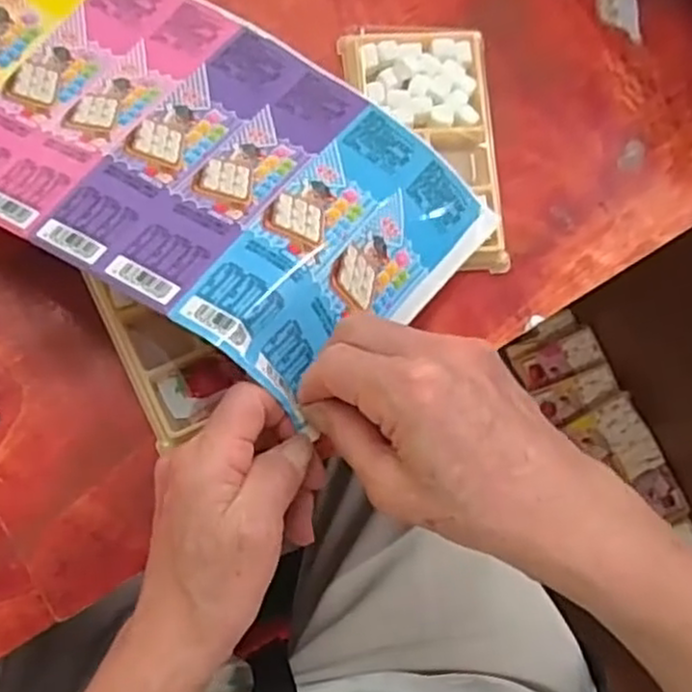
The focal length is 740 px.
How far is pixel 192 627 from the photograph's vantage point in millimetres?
270

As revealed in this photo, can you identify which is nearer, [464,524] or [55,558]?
[464,524]

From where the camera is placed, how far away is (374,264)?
36.6 cm

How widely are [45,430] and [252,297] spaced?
135mm

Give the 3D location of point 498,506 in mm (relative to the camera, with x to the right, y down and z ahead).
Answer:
(53, 58, 267)

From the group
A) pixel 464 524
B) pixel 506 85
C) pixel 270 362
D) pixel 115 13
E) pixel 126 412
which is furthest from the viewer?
pixel 506 85

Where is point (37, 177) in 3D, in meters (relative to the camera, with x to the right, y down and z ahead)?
(-0.147, -0.079, 0.346)

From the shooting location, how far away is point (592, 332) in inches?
43.55

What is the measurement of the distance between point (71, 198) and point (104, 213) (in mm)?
19

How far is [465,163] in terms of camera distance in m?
0.43

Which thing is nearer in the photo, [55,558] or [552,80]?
[55,558]

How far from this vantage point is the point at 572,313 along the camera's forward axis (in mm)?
1134

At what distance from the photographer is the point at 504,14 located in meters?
0.46

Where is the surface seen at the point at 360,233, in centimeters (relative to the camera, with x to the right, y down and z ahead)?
(0.5, -5.1, 36.0)

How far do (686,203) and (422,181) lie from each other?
0.16m

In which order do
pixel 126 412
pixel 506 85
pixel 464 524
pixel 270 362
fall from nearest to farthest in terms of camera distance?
pixel 464 524
pixel 270 362
pixel 126 412
pixel 506 85

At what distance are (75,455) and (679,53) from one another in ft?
1.34

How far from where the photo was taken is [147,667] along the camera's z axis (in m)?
0.27

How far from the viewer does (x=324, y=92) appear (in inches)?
15.85

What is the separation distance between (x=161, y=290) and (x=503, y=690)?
29.2cm

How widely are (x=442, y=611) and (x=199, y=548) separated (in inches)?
10.24

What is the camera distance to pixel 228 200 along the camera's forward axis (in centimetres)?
34.8
